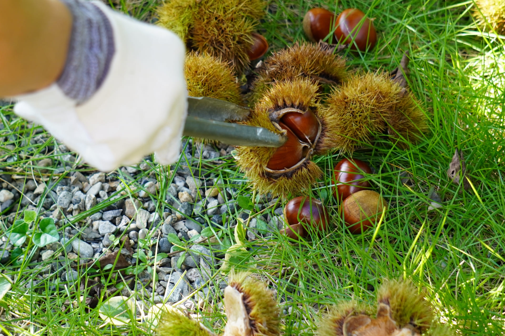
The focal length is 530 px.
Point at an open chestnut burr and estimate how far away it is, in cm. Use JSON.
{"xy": [299, 133], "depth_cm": 37.5}
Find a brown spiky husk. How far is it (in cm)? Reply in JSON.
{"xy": [262, 155], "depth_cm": 36.7}
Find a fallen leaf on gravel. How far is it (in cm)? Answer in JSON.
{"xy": [112, 259], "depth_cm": 39.7}
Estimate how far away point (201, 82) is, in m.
0.386
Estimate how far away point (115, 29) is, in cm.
23.6
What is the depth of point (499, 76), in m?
0.416
